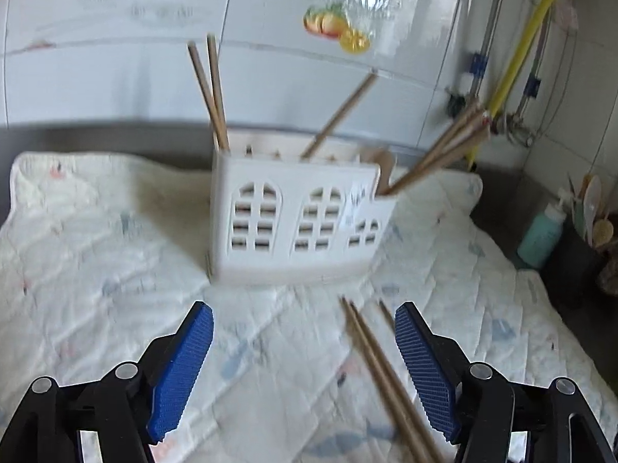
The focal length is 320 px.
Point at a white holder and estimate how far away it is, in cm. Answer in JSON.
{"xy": [290, 220], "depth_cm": 29.1}
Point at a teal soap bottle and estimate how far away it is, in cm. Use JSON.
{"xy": [539, 241], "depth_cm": 47.2}
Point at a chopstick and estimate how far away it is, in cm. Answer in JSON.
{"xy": [218, 127], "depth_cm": 27.0}
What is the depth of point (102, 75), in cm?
31.8
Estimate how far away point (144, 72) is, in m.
0.34
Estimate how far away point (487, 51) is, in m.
0.38
